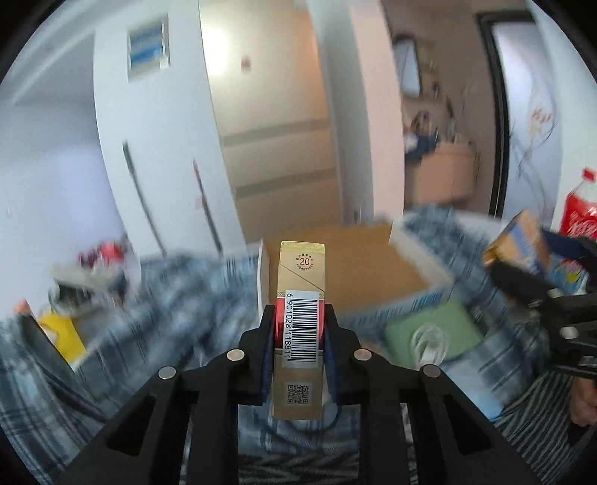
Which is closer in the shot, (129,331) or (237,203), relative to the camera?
(129,331)

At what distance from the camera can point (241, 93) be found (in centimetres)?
80.2

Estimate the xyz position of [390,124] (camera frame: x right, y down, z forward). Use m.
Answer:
(0.525, -0.729, 1.086)

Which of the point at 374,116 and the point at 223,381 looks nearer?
the point at 223,381

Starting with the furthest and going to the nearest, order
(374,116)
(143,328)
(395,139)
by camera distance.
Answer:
(395,139) > (374,116) > (143,328)

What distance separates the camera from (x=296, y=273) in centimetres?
11.1

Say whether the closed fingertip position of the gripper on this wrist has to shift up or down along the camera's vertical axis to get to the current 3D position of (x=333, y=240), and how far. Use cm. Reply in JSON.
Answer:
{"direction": "up", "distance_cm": 5.4}

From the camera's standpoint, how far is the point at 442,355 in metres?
0.17

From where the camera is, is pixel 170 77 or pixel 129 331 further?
pixel 170 77

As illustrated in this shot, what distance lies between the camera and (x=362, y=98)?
1023 mm

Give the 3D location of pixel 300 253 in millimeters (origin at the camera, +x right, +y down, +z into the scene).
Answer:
(1, 1, 115)

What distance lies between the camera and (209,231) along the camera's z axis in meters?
1.57

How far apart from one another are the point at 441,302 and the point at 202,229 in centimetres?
158.8

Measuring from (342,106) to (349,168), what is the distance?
17.05 inches

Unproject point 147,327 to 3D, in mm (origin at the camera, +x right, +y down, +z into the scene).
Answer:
(-206, 102, 251)

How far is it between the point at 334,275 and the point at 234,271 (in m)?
0.17

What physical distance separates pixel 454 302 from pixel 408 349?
82 millimetres

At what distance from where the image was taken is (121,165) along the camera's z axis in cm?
116.3

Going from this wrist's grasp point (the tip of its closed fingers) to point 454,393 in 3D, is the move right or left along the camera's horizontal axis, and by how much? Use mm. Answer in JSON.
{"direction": "right", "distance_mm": 48}

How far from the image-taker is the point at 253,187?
1.02 meters

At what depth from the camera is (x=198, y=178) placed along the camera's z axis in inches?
43.38

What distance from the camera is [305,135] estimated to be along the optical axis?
0.96m

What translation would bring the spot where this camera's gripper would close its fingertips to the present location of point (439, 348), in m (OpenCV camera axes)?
(0.140, 0.061, 0.051)

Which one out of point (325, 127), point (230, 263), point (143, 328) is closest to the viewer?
point (143, 328)

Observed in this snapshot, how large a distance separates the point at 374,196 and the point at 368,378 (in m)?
1.35

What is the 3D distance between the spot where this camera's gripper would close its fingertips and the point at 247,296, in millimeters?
219

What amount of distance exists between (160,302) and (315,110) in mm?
995
